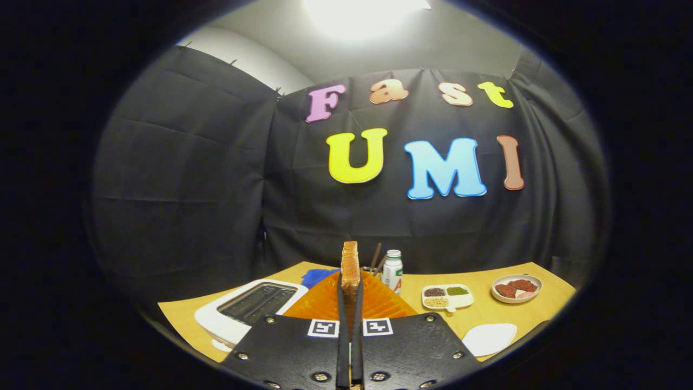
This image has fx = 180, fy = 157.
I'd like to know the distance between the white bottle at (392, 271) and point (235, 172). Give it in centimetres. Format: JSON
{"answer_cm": 97.2}
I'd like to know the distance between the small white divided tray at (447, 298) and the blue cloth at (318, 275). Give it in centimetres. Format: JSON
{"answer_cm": 42.3}
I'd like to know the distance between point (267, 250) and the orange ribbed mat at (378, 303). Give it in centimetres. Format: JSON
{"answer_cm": 115.7}
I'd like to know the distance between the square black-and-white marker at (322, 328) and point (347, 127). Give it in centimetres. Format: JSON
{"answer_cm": 101.6}
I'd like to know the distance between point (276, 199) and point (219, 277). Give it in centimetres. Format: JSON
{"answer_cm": 66.0}
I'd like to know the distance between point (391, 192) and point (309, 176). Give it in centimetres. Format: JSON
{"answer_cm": 45.3}
